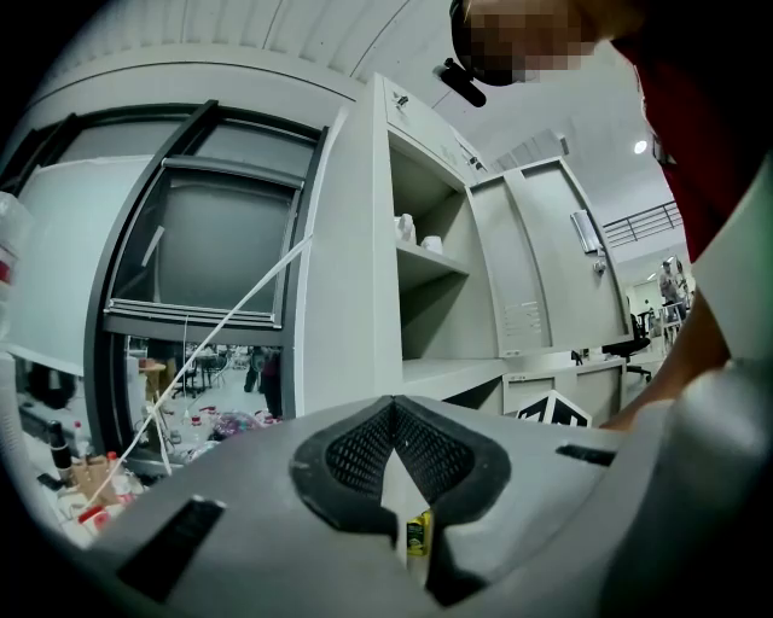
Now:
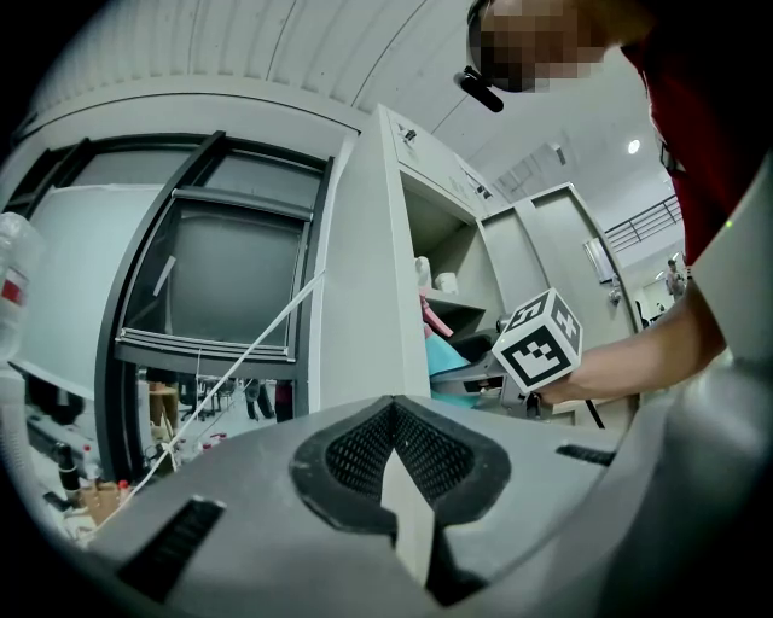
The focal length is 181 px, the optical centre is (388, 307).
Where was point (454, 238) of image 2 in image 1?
[444, 205]
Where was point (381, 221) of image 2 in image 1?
[365, 173]
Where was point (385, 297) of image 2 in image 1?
[363, 238]
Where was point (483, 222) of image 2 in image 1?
[472, 189]
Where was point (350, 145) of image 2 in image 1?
[345, 114]
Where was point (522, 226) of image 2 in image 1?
[510, 195]
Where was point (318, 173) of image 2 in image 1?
[311, 142]
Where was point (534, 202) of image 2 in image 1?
[524, 172]
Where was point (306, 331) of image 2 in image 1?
[292, 296]
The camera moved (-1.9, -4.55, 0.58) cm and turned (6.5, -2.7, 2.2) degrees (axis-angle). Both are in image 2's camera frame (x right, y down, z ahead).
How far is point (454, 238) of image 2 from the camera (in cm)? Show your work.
In image 1: (444, 205)
Lens distortion: too large to triangulate
Depth by eye ≈ 49.8 cm
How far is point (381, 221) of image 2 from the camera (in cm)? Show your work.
In image 1: (365, 173)
Lens distortion: too large to triangulate
Depth by eye ≈ 25.3 cm
